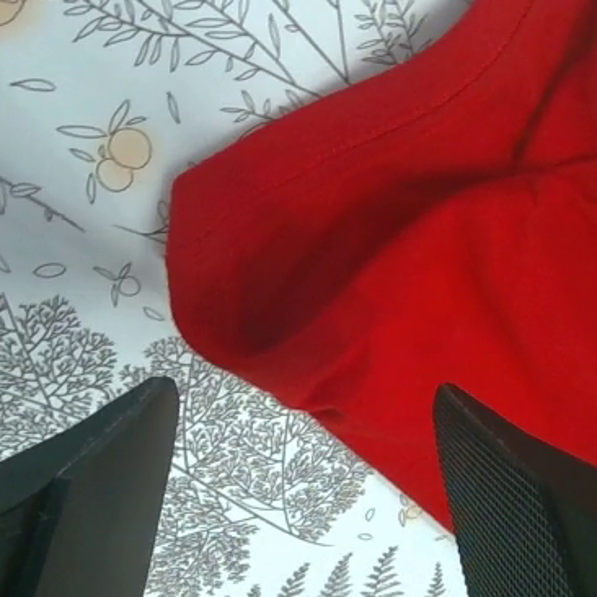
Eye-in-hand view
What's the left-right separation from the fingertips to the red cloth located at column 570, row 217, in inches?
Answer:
3.1 inches to the right
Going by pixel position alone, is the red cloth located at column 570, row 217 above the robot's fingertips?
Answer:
yes
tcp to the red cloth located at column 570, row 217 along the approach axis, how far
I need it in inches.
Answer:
2.4 inches
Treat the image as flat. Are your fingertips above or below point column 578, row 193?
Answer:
below
